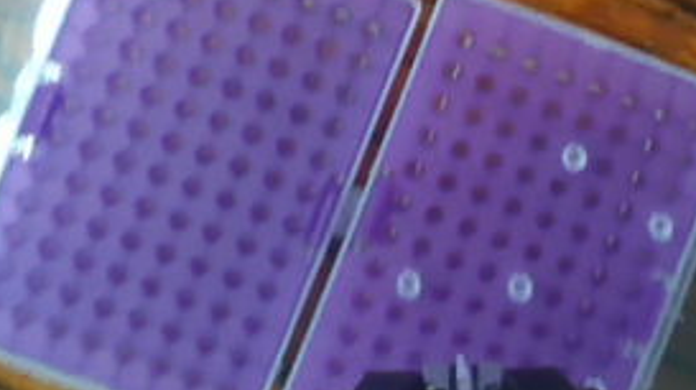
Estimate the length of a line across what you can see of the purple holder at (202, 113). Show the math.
Actual size ~ 7.9 cm
Opposite edges: (28, 105), (329, 225)
Apparent size = sqrt((329 - 28)**2 + (225 - 105)**2) = 324 px
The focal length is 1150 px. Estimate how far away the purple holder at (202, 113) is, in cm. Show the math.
Depth = focal length * actual size / apparent size = 1150 * 7.9 / 324 = 28.0 cm
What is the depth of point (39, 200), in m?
0.283
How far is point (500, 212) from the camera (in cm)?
28.5
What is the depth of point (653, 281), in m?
0.286
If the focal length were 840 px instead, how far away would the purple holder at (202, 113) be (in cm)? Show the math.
Depth = focal length * actual size / apparent size = 840 * 7.9 / 324 = 20.5 cm
